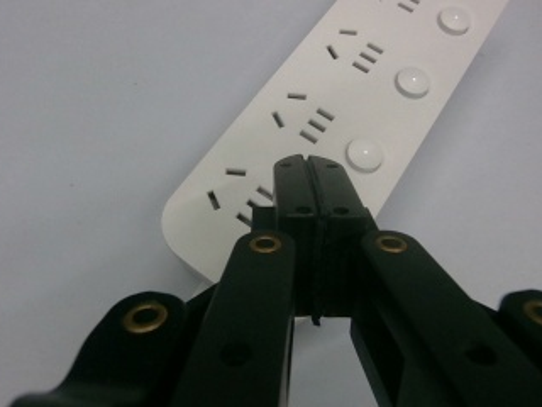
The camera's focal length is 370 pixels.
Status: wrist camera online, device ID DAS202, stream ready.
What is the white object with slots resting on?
It is lying on a plain, pale surface.

So how far away from us is the strip near (361, 94) in this picture in centimetres? Roughly is fine.
16

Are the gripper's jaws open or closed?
They look closed.

please estimate depth for the spot at (160, 312)
(Unit: centimetres) Roughly is fine.
7

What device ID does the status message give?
DAS202

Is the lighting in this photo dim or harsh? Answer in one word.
Dim

is the spot at (114, 143) behind the spot at (397, 139) depth-wise
Answer yes or no.
yes

